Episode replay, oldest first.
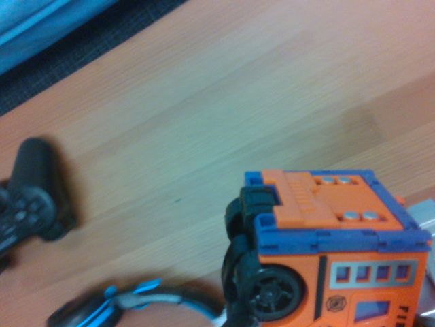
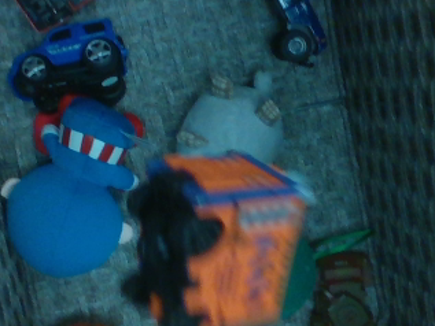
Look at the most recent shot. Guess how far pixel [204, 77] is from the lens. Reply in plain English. Roughly 44.4 centimetres.
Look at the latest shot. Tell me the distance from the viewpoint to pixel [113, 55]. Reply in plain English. Maybe 41.2 centimetres.
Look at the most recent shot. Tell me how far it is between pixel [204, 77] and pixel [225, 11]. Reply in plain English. About 3.7 centimetres, straight-line.
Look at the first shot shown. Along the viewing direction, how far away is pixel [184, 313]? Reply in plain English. Its depth is about 35.8 centimetres.
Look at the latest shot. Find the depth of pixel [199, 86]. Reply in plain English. Looks like 44.4 centimetres.
